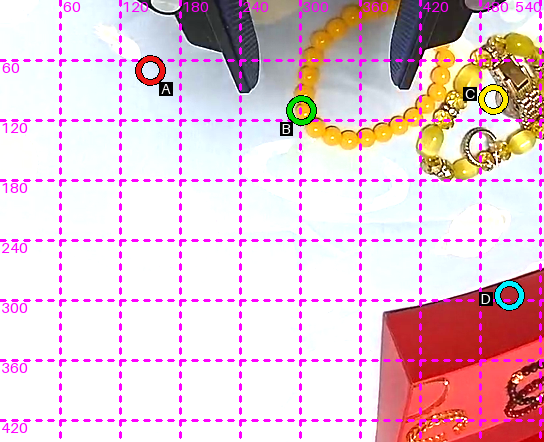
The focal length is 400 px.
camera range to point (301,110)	15.2 centimetres
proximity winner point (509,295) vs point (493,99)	point (493,99)
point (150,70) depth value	14.0 centimetres
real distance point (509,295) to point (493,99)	12.0 centimetres
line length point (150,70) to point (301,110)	6.0 centimetres
